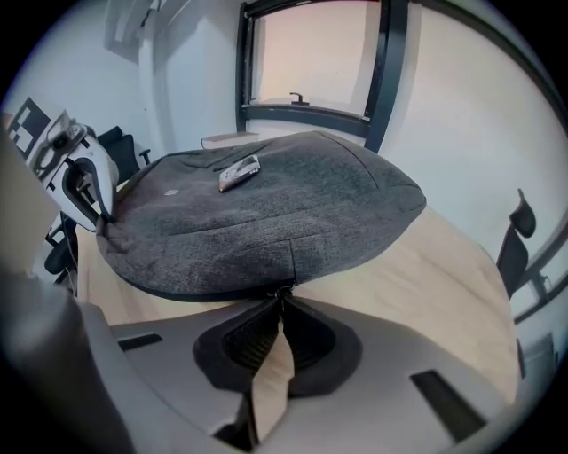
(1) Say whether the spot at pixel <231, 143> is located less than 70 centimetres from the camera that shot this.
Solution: yes
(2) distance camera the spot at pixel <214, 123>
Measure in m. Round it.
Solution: about 0.70 metres
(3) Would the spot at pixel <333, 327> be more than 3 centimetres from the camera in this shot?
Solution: yes
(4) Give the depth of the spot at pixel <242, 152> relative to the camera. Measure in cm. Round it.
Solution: about 24 centimetres
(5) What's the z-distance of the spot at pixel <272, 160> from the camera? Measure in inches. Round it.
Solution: about 7 inches
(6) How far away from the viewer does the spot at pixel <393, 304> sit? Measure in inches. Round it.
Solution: about 5 inches
